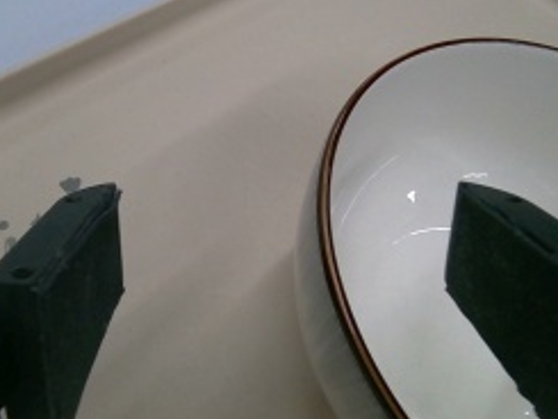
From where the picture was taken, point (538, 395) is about 8.3 cm away.
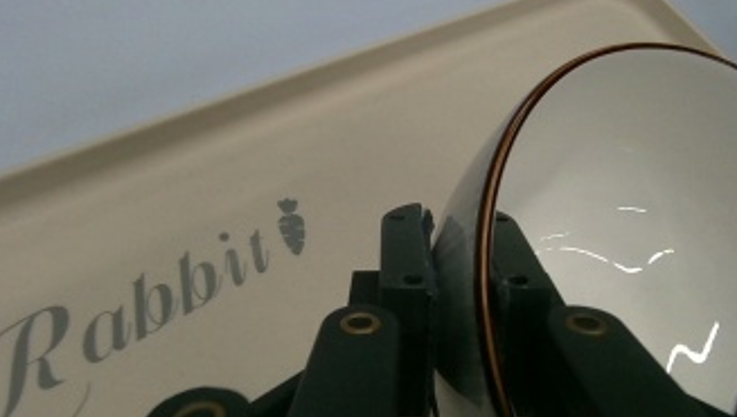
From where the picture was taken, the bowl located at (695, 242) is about 11.6 cm away.
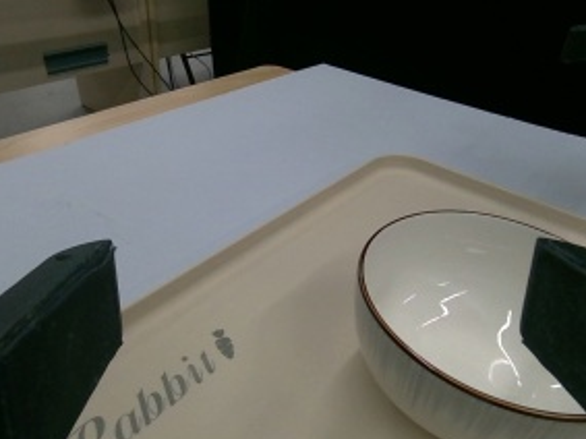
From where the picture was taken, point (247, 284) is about 26.6 cm away.
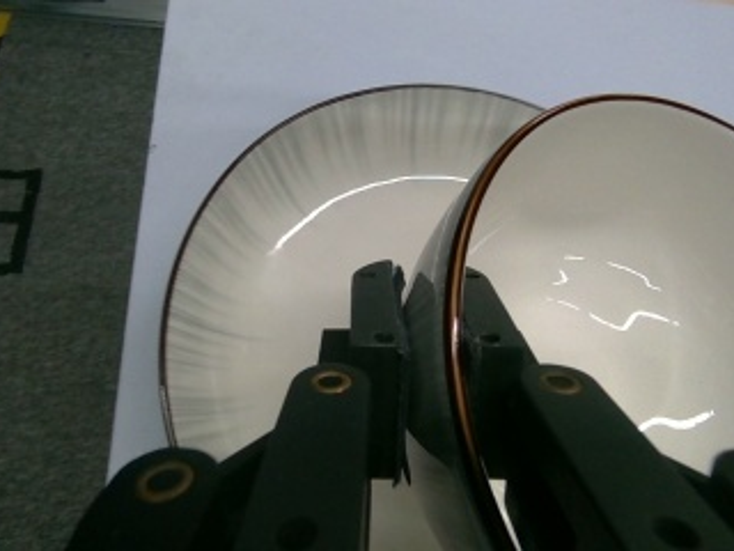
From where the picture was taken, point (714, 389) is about 11.6 cm away.
